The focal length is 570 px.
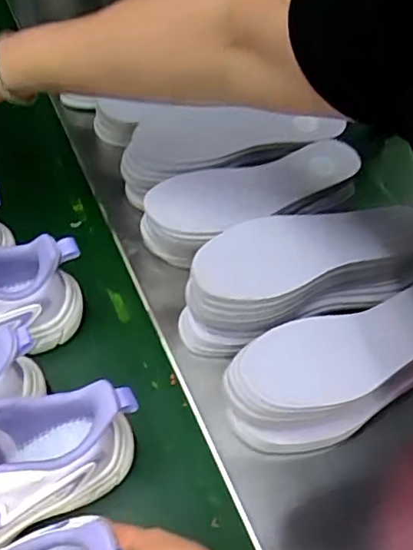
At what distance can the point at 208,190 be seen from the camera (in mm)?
551

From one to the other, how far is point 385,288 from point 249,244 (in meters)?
0.143

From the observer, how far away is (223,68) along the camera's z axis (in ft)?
1.223

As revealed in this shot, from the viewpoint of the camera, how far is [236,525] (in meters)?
0.450

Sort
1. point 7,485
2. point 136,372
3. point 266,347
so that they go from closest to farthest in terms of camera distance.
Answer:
point 7,485
point 266,347
point 136,372

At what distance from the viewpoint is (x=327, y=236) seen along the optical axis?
0.496 meters

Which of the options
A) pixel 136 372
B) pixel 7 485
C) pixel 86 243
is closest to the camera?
pixel 7 485

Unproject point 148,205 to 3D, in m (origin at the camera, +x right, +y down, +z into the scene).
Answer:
(-0.053, -0.061, 0.516)

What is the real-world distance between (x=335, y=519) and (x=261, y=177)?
1.721 ft

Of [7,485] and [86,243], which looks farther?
[86,243]

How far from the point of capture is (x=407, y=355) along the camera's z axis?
0.455m

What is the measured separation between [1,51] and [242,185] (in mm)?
241

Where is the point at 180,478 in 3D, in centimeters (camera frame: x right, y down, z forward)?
(-2.2, 17.2, 46.4)

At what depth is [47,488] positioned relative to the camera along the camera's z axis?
388 millimetres

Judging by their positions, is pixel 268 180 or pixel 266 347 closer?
pixel 266 347

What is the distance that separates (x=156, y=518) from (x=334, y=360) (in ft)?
0.638

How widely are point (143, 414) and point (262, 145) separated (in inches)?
11.59

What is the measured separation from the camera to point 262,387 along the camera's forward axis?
419 millimetres

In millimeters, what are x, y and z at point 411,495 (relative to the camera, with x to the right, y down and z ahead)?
(213, 229, 584)

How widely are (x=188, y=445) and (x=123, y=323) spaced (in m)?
0.136

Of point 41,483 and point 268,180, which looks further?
point 268,180

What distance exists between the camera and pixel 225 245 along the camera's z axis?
48.3 centimetres

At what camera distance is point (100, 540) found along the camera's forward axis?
0.341 m
